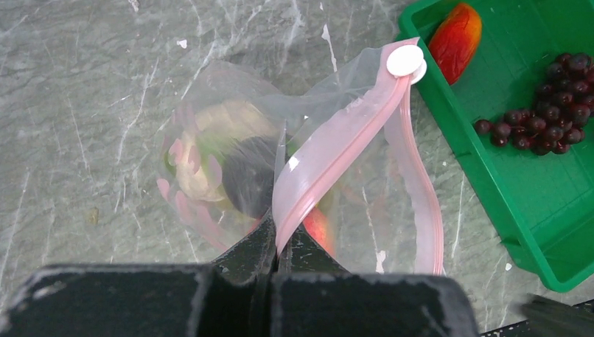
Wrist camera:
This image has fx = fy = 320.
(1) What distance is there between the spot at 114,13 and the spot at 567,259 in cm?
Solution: Approximately 62.4 cm
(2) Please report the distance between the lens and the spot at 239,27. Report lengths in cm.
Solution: Approximately 39.5 cm
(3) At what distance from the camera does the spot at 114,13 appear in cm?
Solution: Approximately 37.7 cm
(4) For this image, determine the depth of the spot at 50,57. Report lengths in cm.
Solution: Approximately 36.4 cm
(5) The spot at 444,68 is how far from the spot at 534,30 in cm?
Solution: Approximately 18.6 cm
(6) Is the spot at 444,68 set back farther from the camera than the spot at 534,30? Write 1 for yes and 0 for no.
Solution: 0
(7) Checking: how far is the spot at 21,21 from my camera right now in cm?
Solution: Approximately 36.4 cm
